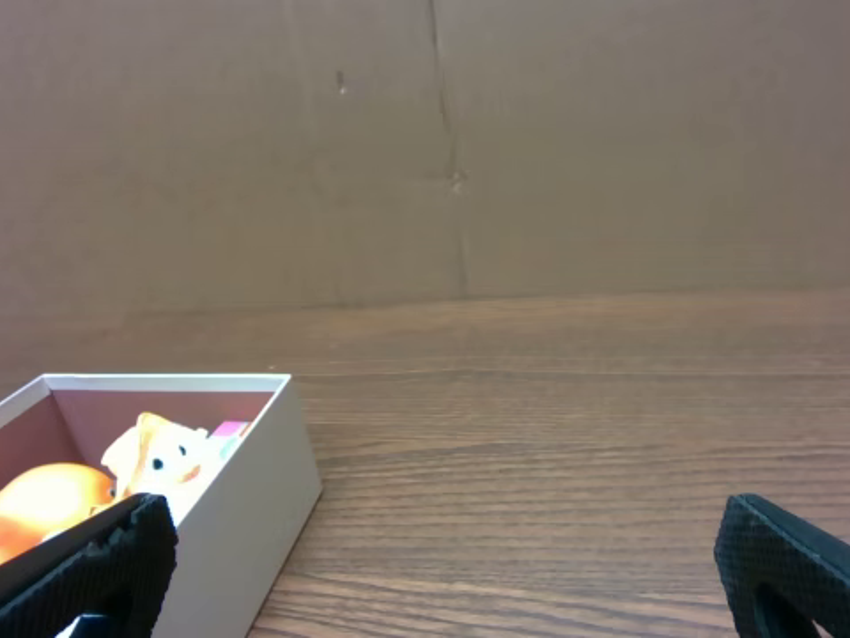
Ignoring left-right and up-down, how far ahead of the fingers along the gripper's pointing direction is the white duck seen at 160,456 in cm?
17.0 centimeters
Lateral offset, tool tip to the container seen at 287,479 in cm?
Left 8.9 centimeters
how far is the container seen at 287,479 in front of gripper along the direction its pointing
Give it in cm.
19.5 centimeters
